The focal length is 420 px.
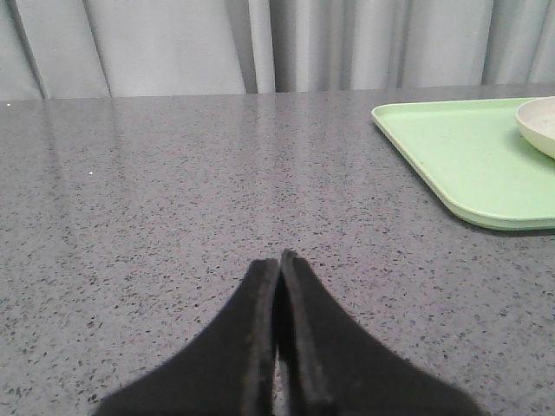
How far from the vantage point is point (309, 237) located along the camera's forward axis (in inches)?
10.73

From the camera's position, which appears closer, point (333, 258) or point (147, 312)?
point (147, 312)

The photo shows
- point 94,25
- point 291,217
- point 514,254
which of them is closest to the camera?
point 514,254

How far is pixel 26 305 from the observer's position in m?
0.223

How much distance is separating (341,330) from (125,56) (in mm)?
606

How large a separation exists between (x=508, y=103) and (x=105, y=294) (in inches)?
18.92

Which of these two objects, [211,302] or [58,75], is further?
[58,75]

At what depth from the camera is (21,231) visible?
0.290 meters

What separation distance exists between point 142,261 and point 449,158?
0.274 m

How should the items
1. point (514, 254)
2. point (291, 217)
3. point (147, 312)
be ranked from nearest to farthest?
point (147, 312), point (514, 254), point (291, 217)

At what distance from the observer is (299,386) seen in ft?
0.236

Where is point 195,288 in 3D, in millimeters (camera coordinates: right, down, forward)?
(-45, 54, 232)

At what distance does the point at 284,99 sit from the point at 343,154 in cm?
21.8

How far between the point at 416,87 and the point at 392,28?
96mm

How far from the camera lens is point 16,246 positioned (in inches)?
10.77

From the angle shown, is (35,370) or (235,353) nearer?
(235,353)

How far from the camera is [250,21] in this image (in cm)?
60.0

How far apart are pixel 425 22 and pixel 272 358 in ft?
2.067

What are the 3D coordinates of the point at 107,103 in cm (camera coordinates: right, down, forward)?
(-23.7, -11.8, 59.2)

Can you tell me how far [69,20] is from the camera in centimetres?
56.6

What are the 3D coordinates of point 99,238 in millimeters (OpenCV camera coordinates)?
(-117, 33, 279)

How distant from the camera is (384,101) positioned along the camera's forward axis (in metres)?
0.568

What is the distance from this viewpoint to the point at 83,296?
228 mm
